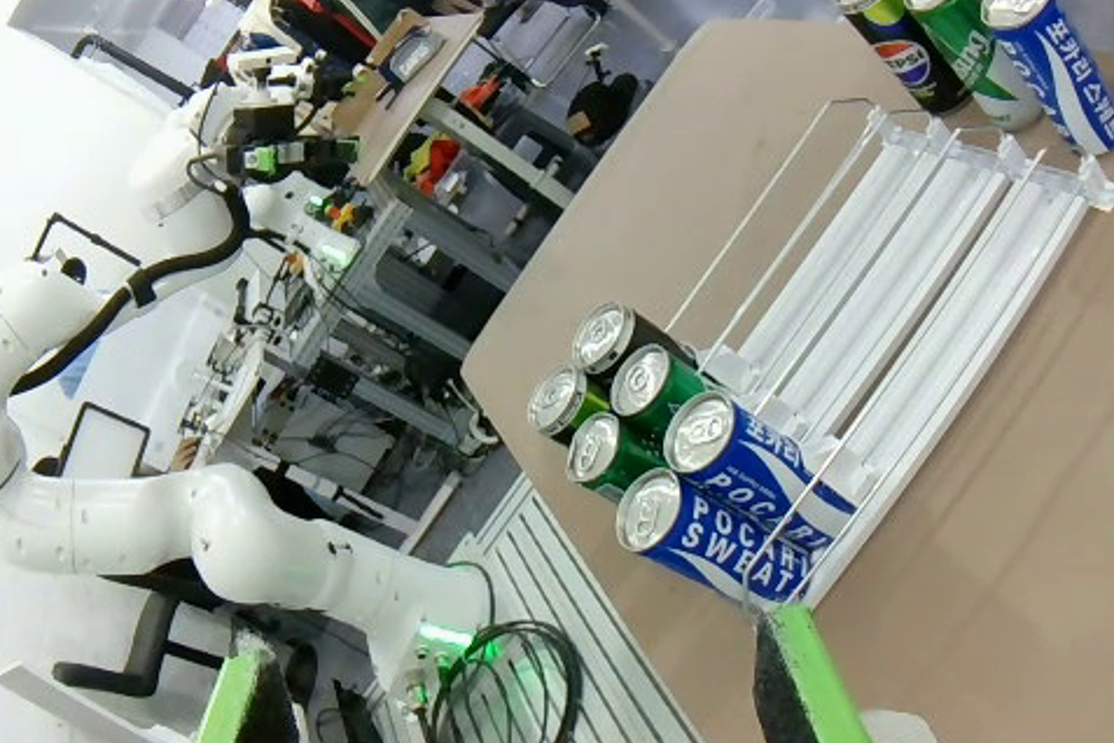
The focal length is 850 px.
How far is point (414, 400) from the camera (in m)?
2.940
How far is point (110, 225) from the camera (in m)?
3.518
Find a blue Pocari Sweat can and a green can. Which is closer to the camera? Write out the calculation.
Blue Pocari Sweat can: pixel (725, 452), depth ≈ 46.8 cm
Green can: pixel (657, 384), depth ≈ 54.0 cm
Compare the depths: 46.8 < 54.0
Closer to the camera: blue Pocari Sweat can
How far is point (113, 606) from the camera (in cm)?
330.8
